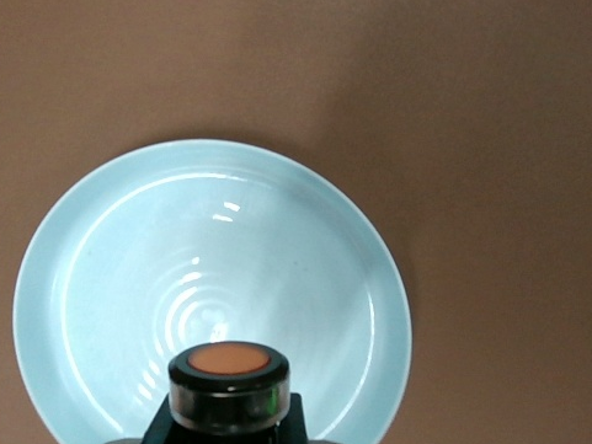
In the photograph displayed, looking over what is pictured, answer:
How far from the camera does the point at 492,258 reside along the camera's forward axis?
0.228 meters

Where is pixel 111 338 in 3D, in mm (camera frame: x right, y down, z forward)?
(-91, 58, 226)

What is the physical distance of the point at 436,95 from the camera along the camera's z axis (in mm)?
218

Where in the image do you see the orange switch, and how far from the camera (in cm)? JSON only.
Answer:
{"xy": [229, 380], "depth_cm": 12.2}

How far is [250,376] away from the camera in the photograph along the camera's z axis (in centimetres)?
12.5

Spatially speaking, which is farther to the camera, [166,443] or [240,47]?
[240,47]

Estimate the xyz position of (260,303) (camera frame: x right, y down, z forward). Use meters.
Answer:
(-0.017, 0.039, 0.224)

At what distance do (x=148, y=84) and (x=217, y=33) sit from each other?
0.038 meters

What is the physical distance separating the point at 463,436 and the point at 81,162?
0.232 metres

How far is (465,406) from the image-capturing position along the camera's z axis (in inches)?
9.37

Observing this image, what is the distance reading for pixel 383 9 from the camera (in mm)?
213

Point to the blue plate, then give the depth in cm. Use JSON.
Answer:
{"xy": [111, 289], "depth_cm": 22.3}

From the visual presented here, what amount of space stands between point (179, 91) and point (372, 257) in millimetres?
115

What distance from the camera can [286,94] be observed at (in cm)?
21.8

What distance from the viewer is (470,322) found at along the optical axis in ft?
0.761

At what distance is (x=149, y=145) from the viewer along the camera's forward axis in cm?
22.1

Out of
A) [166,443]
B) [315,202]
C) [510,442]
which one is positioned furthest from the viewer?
[510,442]

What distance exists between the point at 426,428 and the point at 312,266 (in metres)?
0.105
